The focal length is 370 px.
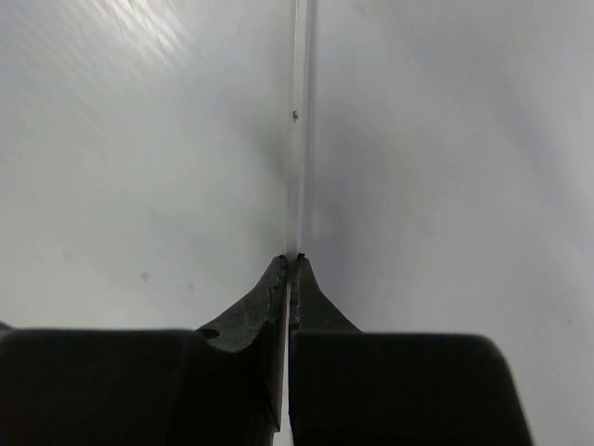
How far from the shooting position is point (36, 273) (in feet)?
0.493

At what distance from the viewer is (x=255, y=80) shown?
118mm

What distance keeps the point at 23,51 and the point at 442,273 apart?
17.7cm

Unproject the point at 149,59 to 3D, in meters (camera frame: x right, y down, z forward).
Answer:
(-0.048, -0.050, 0.112)

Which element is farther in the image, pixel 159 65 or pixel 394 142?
pixel 394 142

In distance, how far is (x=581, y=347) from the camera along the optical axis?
210 millimetres

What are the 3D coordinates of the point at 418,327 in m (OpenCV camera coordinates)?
(0.059, 0.055, 0.188)

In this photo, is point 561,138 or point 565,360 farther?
point 565,360

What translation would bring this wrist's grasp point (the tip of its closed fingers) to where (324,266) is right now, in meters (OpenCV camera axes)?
(0.014, 0.001, 0.012)

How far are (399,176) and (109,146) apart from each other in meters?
0.105

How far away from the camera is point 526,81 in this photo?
125mm

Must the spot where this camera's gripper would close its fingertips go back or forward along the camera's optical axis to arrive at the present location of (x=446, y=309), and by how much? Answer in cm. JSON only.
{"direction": "forward", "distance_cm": 3.4}

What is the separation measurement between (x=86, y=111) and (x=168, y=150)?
2.8 cm

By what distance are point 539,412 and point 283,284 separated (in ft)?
0.778

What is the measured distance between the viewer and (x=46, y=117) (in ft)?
0.388

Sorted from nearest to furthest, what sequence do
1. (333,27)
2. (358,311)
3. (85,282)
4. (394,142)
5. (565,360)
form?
(333,27), (394,142), (85,282), (358,311), (565,360)

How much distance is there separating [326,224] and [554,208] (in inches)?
3.90

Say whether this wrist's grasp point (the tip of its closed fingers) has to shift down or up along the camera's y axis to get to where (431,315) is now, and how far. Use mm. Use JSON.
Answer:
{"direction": "down", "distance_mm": 29}

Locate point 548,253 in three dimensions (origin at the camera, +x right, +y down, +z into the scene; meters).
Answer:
(0.114, 0.015, 0.169)

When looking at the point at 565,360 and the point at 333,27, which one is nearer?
the point at 333,27

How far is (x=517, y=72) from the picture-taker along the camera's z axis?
12.3 centimetres

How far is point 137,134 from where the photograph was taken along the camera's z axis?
124 mm

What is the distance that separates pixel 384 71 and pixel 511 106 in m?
0.049

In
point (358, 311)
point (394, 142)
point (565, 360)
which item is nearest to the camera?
point (394, 142)

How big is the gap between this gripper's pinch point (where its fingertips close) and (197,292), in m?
0.047

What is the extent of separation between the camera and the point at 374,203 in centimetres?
14.6

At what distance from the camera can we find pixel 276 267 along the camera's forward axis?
5.15 inches
